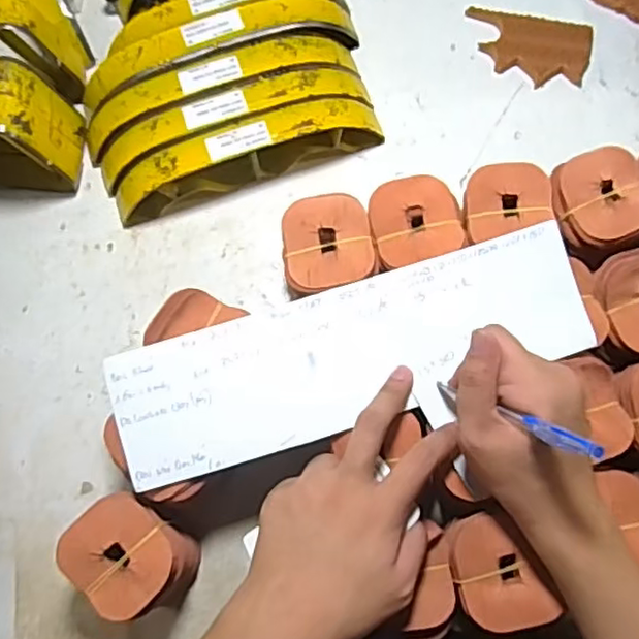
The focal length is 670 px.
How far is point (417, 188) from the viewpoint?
1.612ft

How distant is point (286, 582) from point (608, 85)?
50.1 centimetres

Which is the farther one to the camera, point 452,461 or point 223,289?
point 223,289

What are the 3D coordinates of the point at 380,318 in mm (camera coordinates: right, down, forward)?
(42, -1, 462)

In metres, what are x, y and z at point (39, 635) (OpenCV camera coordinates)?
(-0.206, 0.232, 0.494)

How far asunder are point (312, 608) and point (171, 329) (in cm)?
20.4

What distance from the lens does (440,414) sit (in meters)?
0.448

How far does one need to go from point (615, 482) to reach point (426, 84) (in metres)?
0.374

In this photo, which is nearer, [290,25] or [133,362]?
[133,362]

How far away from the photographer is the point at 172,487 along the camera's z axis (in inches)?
17.36

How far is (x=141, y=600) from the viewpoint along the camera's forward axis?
16.65 inches

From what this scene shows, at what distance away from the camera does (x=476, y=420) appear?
15.19 inches

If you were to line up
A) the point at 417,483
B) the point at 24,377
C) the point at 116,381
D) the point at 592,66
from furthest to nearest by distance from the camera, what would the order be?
the point at 592,66 → the point at 24,377 → the point at 116,381 → the point at 417,483

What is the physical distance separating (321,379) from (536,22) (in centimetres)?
39.7

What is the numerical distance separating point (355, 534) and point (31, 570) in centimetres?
27.2

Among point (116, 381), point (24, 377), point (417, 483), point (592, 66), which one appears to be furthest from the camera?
point (592, 66)

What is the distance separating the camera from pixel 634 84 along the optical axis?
0.591 metres

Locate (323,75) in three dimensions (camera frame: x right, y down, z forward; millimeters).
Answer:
(3, -201, 552)

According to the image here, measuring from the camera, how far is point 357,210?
490 millimetres

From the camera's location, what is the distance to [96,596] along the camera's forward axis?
42.8cm

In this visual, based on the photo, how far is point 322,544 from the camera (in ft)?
1.255

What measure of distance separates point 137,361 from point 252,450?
0.097m

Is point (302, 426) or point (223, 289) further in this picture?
point (223, 289)
